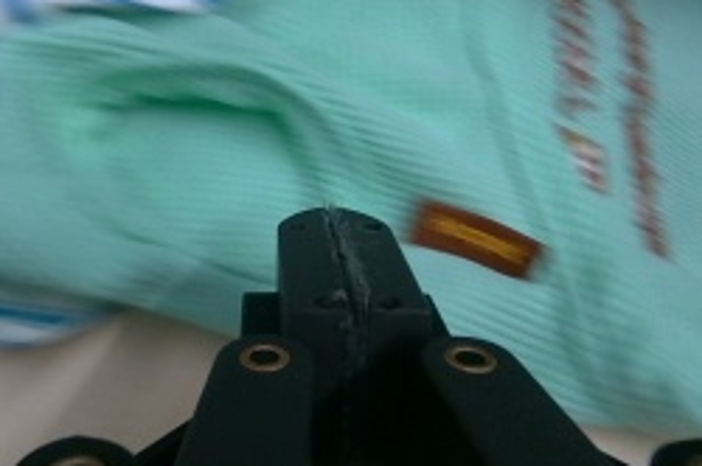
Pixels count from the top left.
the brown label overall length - 3 cm.
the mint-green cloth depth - 17 cm.
